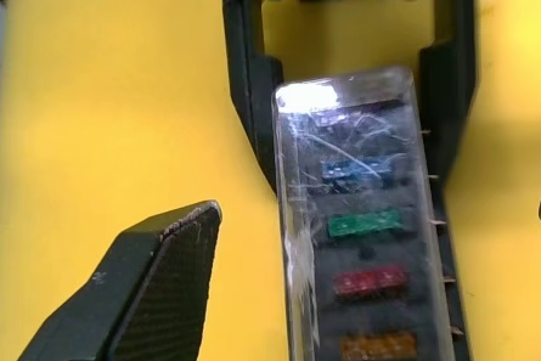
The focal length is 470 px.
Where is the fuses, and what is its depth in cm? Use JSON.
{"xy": [365, 223], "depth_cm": 12.8}
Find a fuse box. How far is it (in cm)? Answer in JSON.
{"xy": [370, 286], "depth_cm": 12.4}
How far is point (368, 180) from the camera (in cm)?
13.1
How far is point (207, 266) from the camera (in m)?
0.095
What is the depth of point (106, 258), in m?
0.070
